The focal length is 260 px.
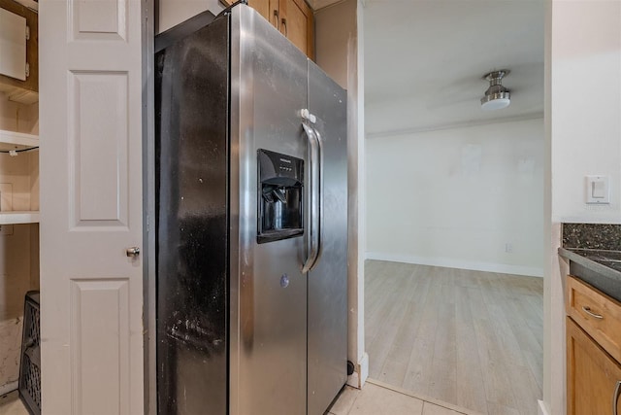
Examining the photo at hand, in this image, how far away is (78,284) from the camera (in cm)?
101

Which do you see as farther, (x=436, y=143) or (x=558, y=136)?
(x=436, y=143)

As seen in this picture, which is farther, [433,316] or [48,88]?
[433,316]

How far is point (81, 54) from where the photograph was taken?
1.01 m

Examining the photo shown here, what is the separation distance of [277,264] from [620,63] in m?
1.62

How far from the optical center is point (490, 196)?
423 centimetres

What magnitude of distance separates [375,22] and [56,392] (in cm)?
281

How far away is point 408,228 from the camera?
491 cm

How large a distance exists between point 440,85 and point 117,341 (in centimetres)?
361

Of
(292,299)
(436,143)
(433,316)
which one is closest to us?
(292,299)

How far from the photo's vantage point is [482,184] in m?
4.27

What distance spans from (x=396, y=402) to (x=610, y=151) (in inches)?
63.9

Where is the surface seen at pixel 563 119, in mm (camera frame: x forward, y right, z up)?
(1125, 1111, 388)

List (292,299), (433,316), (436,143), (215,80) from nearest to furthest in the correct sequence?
(215,80)
(292,299)
(433,316)
(436,143)

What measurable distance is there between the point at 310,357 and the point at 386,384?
0.79 metres

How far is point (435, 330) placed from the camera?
7.59 ft

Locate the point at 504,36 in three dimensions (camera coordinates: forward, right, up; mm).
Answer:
(2123, 1605, 1416)

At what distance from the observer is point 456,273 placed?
416 centimetres

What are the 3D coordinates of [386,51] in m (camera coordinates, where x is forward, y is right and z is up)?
(2.37, 0.71, 1.44)

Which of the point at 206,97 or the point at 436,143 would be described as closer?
the point at 206,97

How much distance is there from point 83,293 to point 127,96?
2.62ft

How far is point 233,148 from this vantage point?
33.6 inches

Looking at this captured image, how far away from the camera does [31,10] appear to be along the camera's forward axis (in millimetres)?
1240
